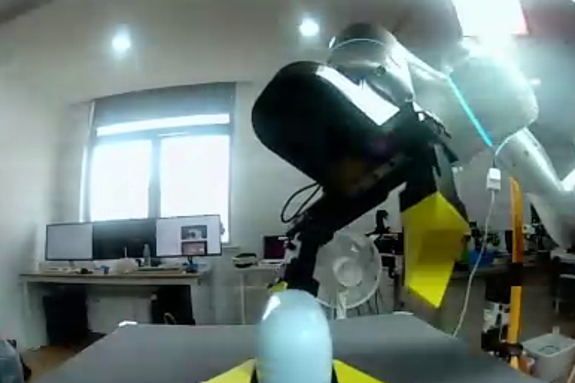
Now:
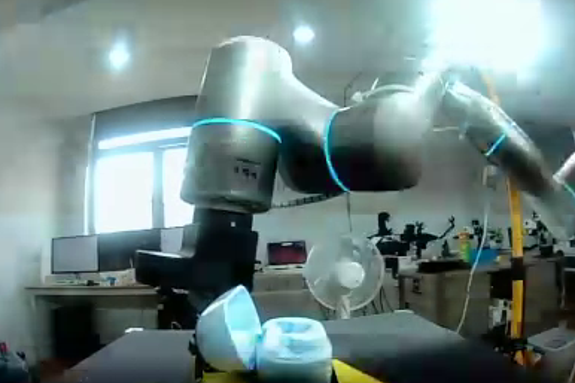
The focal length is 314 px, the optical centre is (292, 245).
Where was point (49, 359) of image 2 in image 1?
[41, 348]
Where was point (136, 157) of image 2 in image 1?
[134, 144]
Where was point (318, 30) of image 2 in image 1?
[322, 24]
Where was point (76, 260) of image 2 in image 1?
[71, 247]
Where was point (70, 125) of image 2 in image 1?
[69, 111]
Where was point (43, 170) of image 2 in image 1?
[40, 156]
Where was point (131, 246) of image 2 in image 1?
[127, 235]
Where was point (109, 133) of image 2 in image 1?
[108, 120]
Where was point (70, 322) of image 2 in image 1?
[62, 310]
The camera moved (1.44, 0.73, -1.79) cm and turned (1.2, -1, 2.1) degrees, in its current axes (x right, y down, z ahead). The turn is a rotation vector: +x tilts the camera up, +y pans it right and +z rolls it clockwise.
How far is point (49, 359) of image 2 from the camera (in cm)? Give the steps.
In image 1: (41, 348)
Lens distortion: too large to triangulate
Depth ≈ 208.9 cm
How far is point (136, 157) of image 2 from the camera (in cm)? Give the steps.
In image 1: (134, 144)
Lens distortion: too large to triangulate
Depth ≈ 288.8 cm
